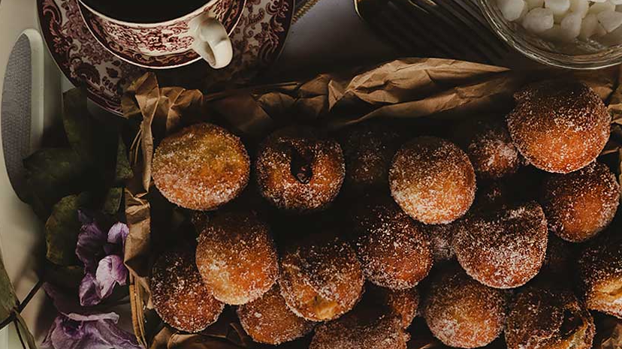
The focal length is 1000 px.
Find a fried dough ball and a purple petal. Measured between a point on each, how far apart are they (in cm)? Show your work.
Fried dough ball: pixel (559, 124), depth: about 52.3 cm
Purple petal: pixel (89, 339), depth: about 56.6 cm
Gap in the image plane: about 28.5 cm
Depth gap = 56.6 - 52.3 = 4.3 cm
Total distance = sqrt(gap in the image plane^2 + depth gap^2) = sqrt(28.5^2 + 4.3^2) = 28.8 cm
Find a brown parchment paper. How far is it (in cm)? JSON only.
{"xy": [402, 98], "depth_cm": 56.2}
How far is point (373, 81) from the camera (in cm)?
55.4
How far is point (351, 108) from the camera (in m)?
0.567
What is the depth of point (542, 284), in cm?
54.2
